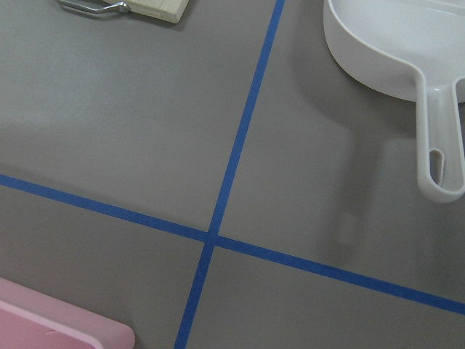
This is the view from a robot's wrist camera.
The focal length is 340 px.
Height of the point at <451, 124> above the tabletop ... 2.8 inches
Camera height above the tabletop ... 12.6 inches
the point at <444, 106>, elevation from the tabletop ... 2.5 inches
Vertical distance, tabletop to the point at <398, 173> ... 0.0 inches
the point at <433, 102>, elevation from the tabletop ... 2.4 inches
